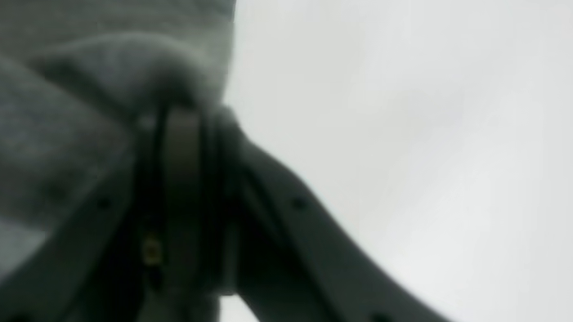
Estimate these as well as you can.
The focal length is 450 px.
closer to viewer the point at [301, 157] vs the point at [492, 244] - the point at [301, 157]
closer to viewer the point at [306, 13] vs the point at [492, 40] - the point at [306, 13]
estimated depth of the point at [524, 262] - 29 cm
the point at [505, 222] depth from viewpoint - 29 cm
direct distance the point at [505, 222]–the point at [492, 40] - 11 cm
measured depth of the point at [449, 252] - 27 cm
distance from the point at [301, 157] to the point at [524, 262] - 15 cm
